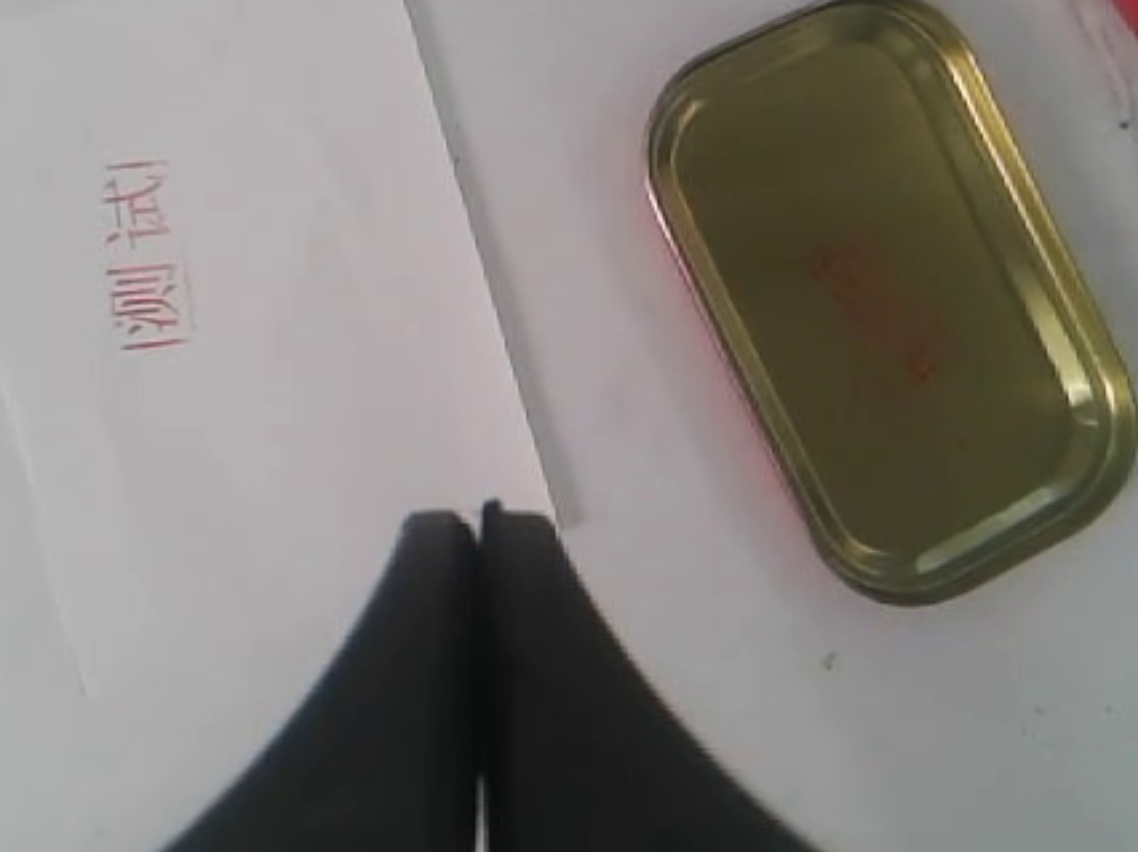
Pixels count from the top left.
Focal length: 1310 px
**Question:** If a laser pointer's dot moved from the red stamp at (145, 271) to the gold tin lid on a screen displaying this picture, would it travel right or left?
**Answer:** right

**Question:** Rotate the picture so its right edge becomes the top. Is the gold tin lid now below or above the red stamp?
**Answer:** above

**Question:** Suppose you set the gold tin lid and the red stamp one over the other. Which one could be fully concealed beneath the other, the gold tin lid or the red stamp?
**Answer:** the red stamp

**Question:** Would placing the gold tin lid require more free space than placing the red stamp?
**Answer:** yes

